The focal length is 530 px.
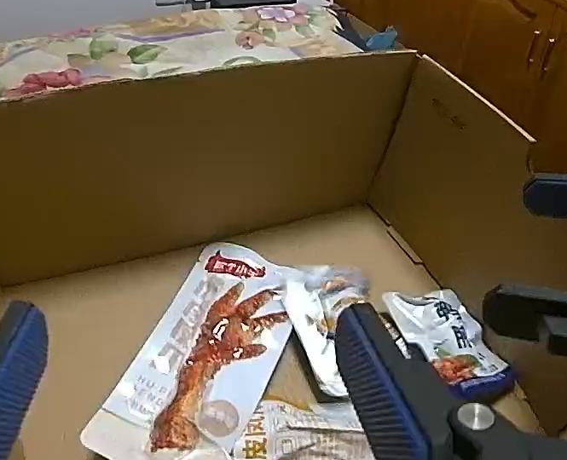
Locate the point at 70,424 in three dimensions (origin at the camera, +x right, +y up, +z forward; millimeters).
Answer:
(-102, -100, 234)

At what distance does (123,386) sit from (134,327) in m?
0.057

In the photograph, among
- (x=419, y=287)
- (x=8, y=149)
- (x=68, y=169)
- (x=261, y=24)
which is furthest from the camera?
(x=261, y=24)

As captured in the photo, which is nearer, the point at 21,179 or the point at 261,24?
the point at 21,179

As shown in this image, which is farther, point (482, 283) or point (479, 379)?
point (482, 283)

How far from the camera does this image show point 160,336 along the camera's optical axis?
0.257 metres

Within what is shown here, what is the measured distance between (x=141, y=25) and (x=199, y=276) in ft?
3.433

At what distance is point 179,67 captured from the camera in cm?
106.0

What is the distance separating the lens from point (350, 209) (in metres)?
0.382

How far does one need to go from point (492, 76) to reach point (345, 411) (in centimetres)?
150.4

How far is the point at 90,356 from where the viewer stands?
265mm

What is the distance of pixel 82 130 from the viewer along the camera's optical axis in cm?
24.5

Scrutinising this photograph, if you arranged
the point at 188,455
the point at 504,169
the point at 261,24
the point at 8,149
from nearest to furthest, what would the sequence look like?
the point at 188,455 → the point at 8,149 → the point at 504,169 → the point at 261,24

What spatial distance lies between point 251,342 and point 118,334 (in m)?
0.076

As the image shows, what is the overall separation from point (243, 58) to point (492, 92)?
0.854 metres

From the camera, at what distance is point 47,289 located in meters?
0.289

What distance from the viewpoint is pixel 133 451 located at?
20.1cm

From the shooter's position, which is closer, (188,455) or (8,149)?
(188,455)

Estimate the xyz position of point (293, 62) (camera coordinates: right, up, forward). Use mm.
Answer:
(7, 92, 281)

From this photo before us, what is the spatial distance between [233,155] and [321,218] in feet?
0.315

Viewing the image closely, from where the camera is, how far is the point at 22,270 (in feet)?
0.921

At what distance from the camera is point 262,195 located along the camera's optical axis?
1.097 ft

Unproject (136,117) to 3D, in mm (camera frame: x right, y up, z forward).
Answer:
(-74, 57, 256)
